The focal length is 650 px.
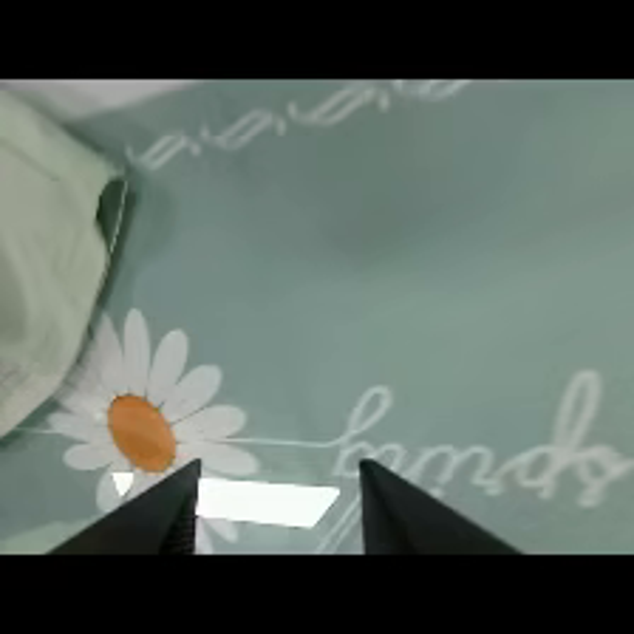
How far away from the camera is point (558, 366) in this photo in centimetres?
20.3

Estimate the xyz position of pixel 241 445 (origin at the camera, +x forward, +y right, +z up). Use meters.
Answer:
(0.284, -0.015, -0.041)

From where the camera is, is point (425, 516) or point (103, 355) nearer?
point (425, 516)

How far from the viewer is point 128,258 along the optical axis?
278mm

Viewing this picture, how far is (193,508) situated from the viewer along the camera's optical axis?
179 mm

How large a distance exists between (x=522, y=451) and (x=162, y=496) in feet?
0.410

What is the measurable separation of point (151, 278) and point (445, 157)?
13.3 cm

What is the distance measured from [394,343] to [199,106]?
111 millimetres

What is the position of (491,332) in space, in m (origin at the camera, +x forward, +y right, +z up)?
(0.210, 0.070, 0.006)

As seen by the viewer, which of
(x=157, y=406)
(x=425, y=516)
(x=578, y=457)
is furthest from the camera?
(x=157, y=406)

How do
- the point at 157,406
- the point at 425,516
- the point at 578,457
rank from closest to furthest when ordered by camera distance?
1. the point at 425,516
2. the point at 578,457
3. the point at 157,406

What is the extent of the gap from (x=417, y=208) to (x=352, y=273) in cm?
3.3

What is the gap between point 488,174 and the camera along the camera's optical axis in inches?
7.63

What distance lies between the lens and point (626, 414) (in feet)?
0.650

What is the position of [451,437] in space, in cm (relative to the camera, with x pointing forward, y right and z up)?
(23.0, 6.3, -3.0)

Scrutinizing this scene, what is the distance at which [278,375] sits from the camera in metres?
0.259

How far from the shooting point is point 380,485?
174 millimetres

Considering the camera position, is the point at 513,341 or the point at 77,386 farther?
the point at 77,386

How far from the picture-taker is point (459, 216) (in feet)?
0.663

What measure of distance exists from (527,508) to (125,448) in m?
0.191

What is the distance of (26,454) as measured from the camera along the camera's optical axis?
14.55 inches

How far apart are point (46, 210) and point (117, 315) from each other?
0.054 metres

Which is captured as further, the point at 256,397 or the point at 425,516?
the point at 256,397
